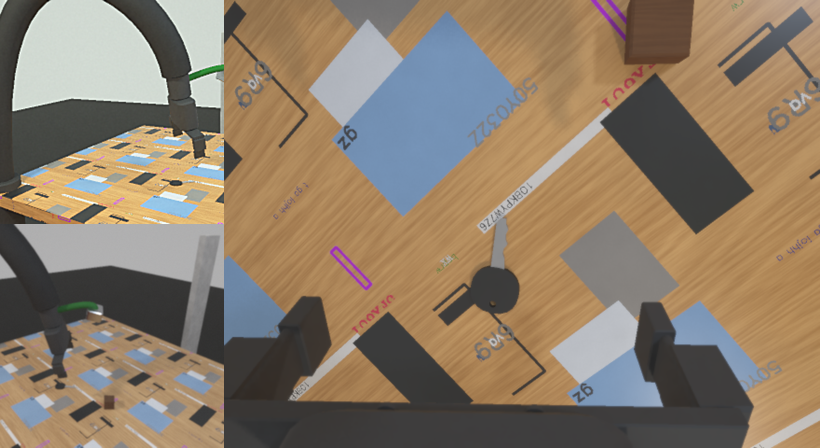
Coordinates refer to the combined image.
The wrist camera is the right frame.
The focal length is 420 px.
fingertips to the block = 0.140 metres.
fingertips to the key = 0.089 metres.
